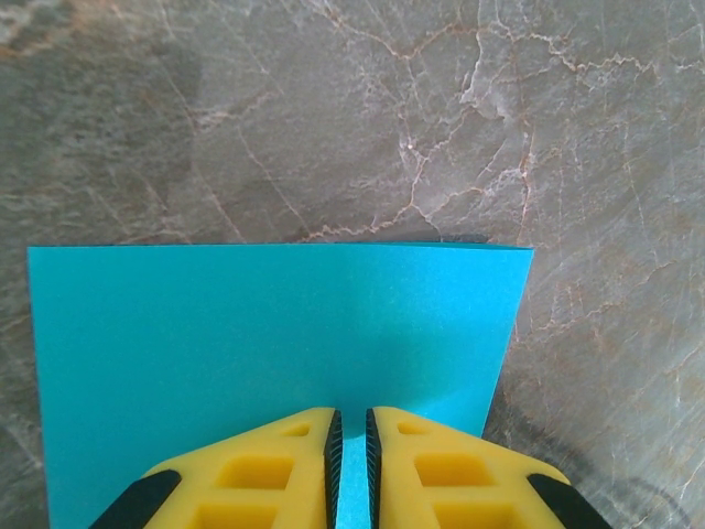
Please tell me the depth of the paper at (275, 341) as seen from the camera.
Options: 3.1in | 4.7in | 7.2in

3.1in

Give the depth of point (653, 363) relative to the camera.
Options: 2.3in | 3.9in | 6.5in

6.5in

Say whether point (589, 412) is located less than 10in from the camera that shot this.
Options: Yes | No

Yes

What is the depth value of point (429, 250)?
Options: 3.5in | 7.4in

3.5in

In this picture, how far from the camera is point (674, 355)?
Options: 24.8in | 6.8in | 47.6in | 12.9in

6.8in

